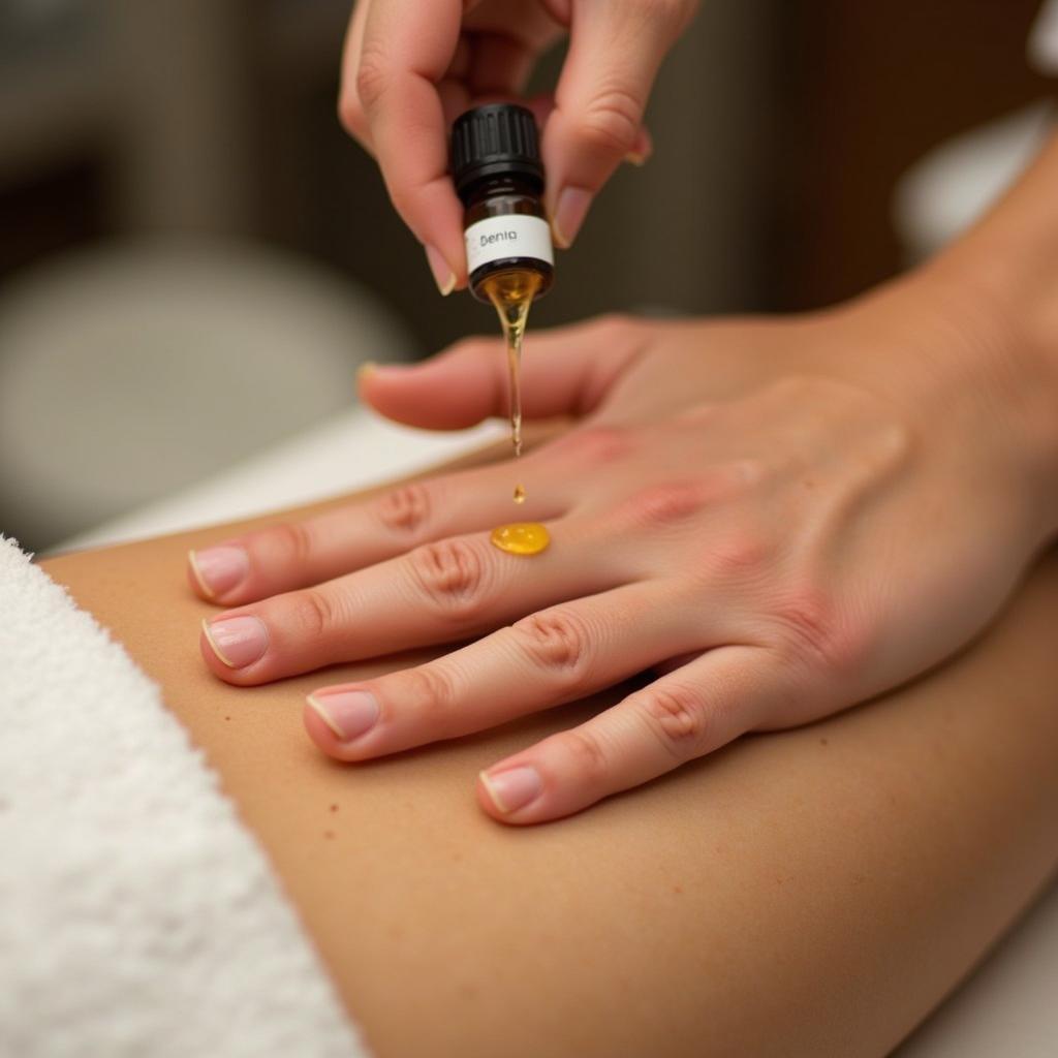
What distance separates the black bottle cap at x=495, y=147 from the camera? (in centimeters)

33.9 cm.

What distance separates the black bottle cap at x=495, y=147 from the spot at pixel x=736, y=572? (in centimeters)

9.6 cm.

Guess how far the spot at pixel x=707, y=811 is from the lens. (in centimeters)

31.9 cm.

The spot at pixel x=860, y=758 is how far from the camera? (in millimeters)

339 mm.

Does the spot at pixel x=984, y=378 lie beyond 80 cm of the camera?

Nope.

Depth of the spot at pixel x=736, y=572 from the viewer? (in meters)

0.350 m.

